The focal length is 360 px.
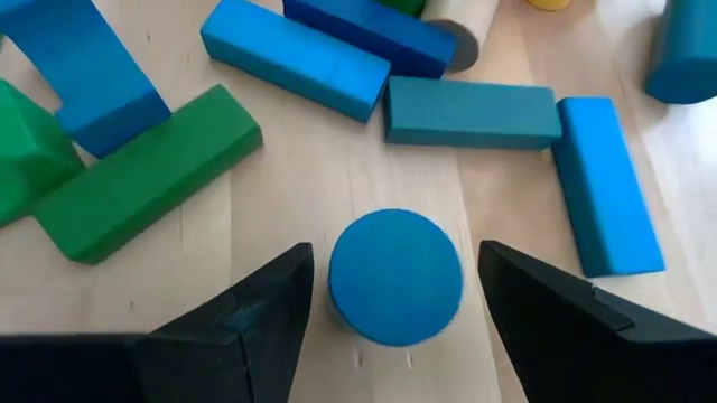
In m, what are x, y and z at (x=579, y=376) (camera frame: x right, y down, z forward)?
(0.040, 0.032, 0.065)

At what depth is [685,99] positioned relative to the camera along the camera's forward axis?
173mm

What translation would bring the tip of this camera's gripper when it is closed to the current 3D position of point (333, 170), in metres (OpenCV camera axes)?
(-0.020, -0.031, 0.038)

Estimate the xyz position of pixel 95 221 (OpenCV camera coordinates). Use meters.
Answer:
(-0.083, 0.006, 0.115)

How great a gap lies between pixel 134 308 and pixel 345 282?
9.1 centimetres

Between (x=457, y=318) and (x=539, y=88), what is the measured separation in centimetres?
10.1

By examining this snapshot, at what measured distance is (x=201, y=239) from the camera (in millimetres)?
133

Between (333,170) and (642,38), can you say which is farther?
(642,38)

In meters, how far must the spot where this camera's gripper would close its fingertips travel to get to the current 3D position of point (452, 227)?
0.047

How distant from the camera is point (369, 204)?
14.5 centimetres

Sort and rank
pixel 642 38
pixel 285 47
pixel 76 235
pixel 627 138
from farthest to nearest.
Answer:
pixel 642 38, pixel 627 138, pixel 285 47, pixel 76 235

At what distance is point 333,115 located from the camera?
0.154 m

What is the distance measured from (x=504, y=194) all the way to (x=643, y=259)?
5.5cm

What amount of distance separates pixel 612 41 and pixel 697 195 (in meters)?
0.086

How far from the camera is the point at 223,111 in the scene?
0.133 m

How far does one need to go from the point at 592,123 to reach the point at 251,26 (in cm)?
14.5

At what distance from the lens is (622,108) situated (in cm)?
17.6

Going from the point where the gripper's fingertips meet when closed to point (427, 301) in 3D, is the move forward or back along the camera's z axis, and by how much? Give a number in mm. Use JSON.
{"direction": "back", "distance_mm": 33}

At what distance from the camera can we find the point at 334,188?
5.71 inches

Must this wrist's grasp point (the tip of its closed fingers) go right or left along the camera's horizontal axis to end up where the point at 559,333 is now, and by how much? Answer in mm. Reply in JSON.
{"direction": "right", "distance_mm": 29}

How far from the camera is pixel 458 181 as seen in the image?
0.153 metres

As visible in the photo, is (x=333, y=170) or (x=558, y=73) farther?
(x=558, y=73)

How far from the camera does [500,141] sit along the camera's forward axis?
0.500 feet

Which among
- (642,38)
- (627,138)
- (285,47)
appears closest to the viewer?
(285,47)

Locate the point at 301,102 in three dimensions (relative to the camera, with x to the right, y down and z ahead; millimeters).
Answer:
(-23, -42, 154)

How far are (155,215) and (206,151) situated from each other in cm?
2.9

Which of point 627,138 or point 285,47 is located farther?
point 627,138
